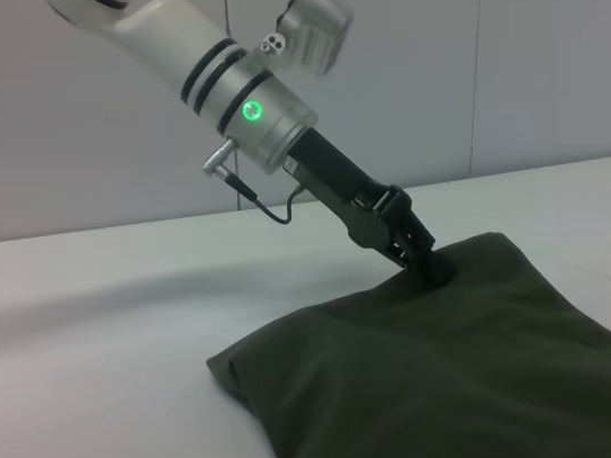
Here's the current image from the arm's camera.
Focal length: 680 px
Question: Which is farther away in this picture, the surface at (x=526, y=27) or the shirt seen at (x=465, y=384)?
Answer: It's the surface at (x=526, y=27).

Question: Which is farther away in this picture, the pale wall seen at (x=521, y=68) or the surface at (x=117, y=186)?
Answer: It's the pale wall seen at (x=521, y=68).

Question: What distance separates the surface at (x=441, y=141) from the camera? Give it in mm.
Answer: Its depth is about 1046mm.

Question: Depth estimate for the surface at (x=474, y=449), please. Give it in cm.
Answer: Roughly 35.7cm from the viewpoint.

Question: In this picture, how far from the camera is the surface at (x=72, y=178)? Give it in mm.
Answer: It's about 836mm away.

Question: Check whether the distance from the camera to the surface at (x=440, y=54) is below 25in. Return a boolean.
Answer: False

